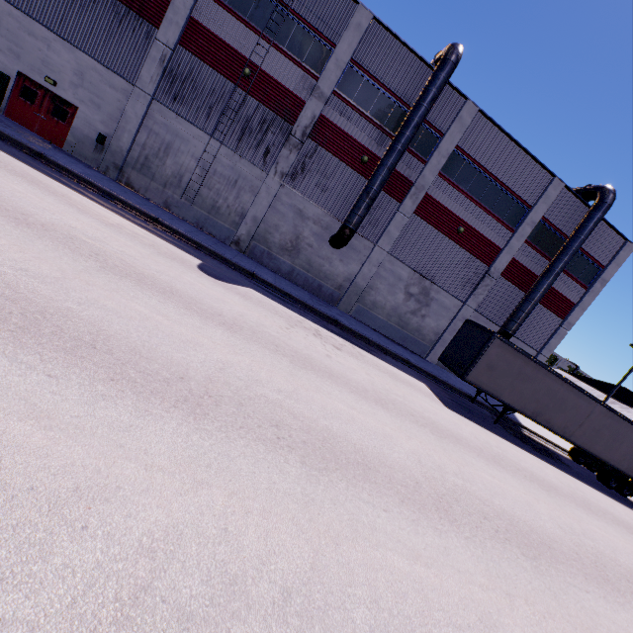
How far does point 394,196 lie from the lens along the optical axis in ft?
66.4

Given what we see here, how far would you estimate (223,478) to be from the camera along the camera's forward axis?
380 centimetres

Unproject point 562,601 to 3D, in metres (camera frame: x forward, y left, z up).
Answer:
(5.45, -4.23, -4.91)

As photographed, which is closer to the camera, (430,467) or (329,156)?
(430,467)

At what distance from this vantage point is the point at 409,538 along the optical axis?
186 inches

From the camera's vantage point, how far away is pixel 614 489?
19.3 metres

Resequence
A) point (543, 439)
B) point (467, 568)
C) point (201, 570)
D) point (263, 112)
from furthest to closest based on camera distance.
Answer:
1. point (543, 439)
2. point (263, 112)
3. point (467, 568)
4. point (201, 570)

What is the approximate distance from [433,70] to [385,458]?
71.0 ft

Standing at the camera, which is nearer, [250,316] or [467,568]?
[467,568]

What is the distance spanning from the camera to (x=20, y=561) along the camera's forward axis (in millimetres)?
2201

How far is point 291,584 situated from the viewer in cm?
311

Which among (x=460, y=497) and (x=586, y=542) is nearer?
(x=460, y=497)

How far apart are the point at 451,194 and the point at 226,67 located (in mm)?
15211

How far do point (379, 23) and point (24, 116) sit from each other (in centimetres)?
1979

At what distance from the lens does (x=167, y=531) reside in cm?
291

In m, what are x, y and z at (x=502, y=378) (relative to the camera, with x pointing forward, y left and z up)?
(16.09, -9.48, -3.14)

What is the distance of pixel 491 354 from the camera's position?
15680mm

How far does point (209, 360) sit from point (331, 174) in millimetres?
16624

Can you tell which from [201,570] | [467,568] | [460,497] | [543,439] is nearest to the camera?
[201,570]

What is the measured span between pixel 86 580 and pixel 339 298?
19895 mm

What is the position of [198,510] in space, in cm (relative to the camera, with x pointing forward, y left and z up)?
(326, 122, -200)

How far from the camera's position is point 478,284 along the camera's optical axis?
2250cm

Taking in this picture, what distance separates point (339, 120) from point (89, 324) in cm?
1860
